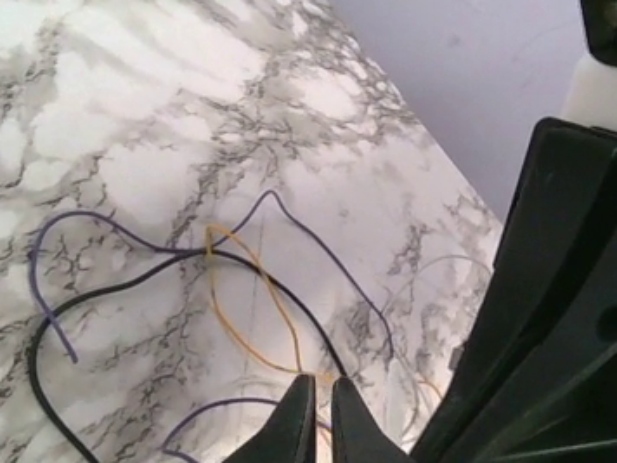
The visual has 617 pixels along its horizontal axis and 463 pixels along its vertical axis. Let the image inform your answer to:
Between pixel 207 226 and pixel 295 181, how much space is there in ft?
0.34

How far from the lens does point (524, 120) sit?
0.72 metres

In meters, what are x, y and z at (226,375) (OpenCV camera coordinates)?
(-0.036, 0.063, 0.294)

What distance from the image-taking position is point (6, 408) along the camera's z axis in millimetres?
217

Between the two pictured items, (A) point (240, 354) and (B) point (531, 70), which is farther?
(B) point (531, 70)

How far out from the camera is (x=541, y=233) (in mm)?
182

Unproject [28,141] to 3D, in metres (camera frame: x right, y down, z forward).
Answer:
(-0.117, -0.037, 0.293)

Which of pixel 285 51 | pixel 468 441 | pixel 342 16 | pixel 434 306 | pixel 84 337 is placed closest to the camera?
pixel 468 441

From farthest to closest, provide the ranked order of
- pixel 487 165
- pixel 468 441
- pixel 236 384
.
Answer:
1. pixel 487 165
2. pixel 236 384
3. pixel 468 441

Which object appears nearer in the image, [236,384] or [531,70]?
[236,384]

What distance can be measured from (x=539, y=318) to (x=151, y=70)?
28.3cm

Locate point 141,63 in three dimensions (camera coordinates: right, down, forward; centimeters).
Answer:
(-9.2, -9.1, 38.7)

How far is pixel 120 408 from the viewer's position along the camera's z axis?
247 mm

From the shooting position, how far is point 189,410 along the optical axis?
0.880ft

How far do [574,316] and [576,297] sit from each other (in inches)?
0.45

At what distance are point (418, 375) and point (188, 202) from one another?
0.567ft

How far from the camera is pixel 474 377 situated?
0.564ft

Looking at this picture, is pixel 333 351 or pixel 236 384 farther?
pixel 333 351

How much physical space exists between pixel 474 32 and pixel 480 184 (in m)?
0.16

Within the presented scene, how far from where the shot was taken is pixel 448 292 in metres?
0.50

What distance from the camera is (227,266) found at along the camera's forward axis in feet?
1.11

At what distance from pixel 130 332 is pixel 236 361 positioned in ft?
0.18

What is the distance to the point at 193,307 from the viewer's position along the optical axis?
304 mm
